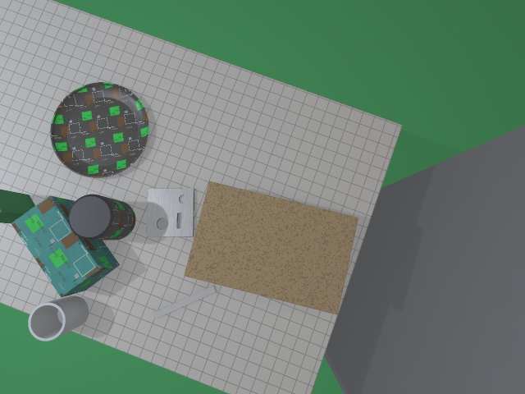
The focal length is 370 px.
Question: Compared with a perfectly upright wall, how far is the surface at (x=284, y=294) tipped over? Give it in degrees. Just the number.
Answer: 90

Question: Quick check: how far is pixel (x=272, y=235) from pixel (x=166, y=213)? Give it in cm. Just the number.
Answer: 22

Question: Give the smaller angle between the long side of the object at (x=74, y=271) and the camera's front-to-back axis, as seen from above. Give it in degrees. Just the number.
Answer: 36

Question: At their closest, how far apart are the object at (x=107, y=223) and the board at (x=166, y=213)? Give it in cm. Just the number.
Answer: 2

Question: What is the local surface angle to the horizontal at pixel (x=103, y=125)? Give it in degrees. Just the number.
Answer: 0

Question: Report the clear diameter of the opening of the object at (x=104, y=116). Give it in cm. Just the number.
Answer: 18

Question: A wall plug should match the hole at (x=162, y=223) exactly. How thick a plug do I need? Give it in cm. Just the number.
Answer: 2

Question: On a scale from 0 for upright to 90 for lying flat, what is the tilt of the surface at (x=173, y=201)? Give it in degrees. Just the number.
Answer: 90

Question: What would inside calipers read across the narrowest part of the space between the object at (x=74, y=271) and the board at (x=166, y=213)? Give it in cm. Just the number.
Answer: 7

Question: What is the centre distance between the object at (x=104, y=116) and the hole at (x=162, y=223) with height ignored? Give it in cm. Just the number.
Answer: 22

